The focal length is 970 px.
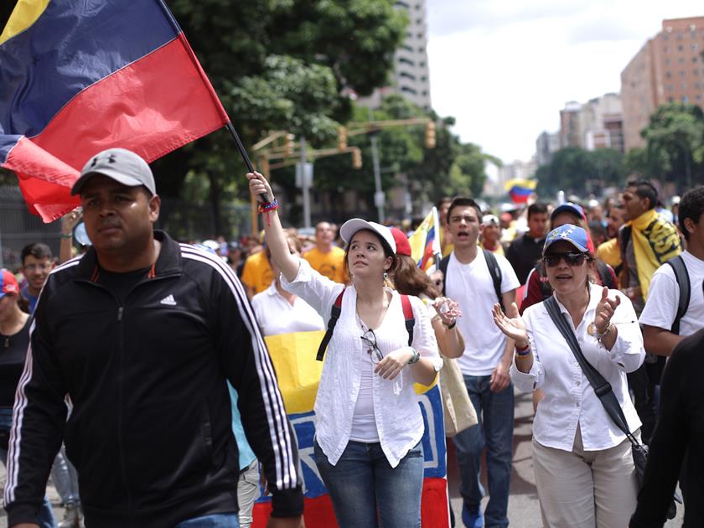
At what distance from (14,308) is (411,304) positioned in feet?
10.8

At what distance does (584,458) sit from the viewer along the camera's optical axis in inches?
176

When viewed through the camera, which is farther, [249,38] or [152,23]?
[249,38]

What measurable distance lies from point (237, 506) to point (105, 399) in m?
0.56

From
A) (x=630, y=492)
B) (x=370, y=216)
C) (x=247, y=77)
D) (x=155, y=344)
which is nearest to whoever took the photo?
(x=155, y=344)

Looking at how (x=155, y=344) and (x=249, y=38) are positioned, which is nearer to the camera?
(x=155, y=344)

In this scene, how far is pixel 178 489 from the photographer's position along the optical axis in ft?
9.95

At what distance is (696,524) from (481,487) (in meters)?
3.93

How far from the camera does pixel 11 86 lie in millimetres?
4915

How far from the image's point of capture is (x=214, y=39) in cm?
2284

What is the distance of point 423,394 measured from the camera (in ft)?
16.3

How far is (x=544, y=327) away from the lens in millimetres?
4612

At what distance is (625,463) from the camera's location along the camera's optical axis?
14.5ft

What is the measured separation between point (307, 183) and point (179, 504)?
23.5m

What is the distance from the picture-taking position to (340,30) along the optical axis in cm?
2516

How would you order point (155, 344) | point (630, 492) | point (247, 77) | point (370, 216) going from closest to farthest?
point (155, 344) → point (630, 492) → point (247, 77) → point (370, 216)

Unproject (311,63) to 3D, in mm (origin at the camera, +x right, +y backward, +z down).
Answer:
(-1008, -24173, -4984)

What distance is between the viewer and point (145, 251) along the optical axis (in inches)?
125

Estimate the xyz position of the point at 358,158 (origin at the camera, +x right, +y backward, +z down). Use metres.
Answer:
(0.22, -33.91, -3.67)

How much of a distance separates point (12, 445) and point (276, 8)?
21.7 metres

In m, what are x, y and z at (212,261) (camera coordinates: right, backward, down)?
(-0.47, -3.27, -0.01)

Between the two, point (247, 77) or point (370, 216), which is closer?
point (247, 77)

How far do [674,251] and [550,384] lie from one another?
345cm
